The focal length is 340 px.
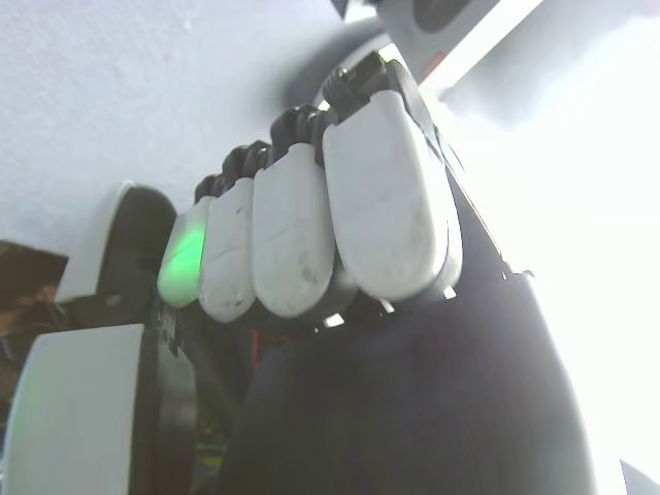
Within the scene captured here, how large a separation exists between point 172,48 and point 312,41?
4.68 inches

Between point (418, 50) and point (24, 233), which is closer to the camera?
point (418, 50)

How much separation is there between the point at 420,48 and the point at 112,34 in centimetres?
19.3

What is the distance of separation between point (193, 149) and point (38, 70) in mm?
165

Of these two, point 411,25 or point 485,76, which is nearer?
point 411,25

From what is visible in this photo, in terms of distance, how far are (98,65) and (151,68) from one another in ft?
0.110

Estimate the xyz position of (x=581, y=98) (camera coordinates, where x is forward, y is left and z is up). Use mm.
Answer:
(444, -301, 218)

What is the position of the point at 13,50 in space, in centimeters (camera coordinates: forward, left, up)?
(18.3, 19.1, 12.0)

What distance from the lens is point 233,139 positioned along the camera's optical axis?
1.268ft

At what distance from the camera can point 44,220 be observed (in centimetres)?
35.8

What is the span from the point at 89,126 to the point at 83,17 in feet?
0.337

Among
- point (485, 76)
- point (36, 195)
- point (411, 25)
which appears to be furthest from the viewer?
point (485, 76)

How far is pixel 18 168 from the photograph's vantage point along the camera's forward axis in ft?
0.885

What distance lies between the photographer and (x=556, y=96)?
46.0cm

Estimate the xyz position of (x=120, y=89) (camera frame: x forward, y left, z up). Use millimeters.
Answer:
(247, 171, 128)

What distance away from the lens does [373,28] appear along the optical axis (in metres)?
0.319

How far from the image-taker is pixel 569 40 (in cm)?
41.2

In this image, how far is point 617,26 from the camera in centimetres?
37.6

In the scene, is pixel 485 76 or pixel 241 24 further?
pixel 485 76

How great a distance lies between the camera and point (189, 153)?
0.370m

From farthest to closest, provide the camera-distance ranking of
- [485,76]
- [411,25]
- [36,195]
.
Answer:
1. [485,76]
2. [36,195]
3. [411,25]

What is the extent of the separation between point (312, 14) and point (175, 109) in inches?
5.58

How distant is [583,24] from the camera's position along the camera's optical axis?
393mm
